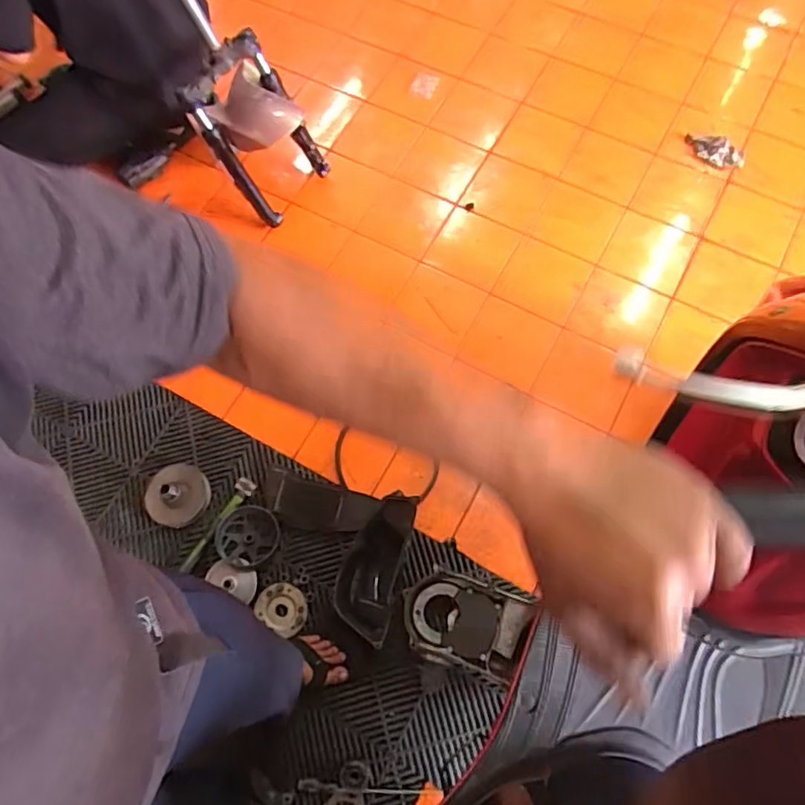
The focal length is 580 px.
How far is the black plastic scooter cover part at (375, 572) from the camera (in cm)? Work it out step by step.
Edge pixels: (398, 494), (363, 639)
True size ≈ 30.5 cm
Apparent size = √((398 - 363)² + (639 - 494)²) = 149 px
Depth = focal length × true size / apparent size = 580 × 30.5 / 149 = 118.7 cm
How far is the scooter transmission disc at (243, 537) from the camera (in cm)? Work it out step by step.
Edge pixels: (214, 537), (280, 537)
True size ≈ 14.4 cm
Apparent size = 280 - 214 = 66 px
Depth = focal length × true size / apparent size = 580 × 14.4 / 66 = 126.5 cm
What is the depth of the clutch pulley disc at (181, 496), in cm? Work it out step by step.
Edge pixels: (143, 496), (211, 496)
True size ≈ 14.9 cm
Apparent size = 211 - 143 = 68 px
Depth = focal length × true size / apparent size = 580 × 14.9 / 68 = 127.1 cm
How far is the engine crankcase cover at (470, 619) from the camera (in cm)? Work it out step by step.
Edge pixels: (404, 599), (524, 642)
True size ≈ 25.6 cm
Apparent size = √((524 - 404)² + (642 - 599)²) = 127 px
Depth = focal length × true size / apparent size = 580 × 25.6 / 127 = 116.9 cm
